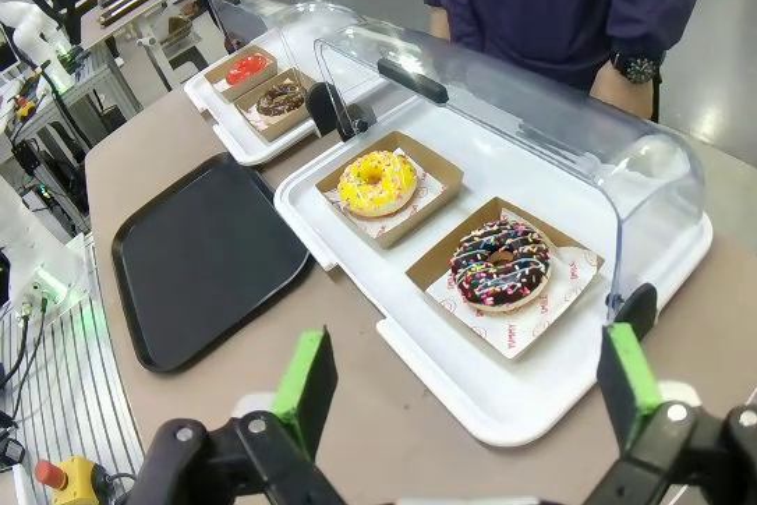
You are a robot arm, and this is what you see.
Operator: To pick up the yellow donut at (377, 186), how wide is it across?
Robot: 0.090 m.
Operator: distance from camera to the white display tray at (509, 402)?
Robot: 0.390 m.
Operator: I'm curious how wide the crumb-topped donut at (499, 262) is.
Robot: 0.090 m.
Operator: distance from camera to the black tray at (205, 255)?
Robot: 0.620 m.
